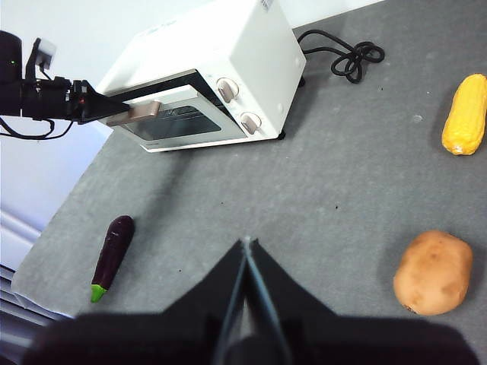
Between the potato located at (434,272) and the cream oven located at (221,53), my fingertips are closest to the potato.
